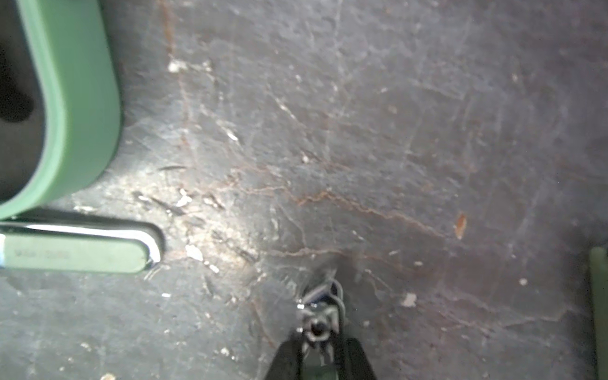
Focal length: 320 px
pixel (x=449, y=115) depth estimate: 8.1 cm
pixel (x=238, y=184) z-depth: 9.0 cm
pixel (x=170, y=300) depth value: 10.0 cm
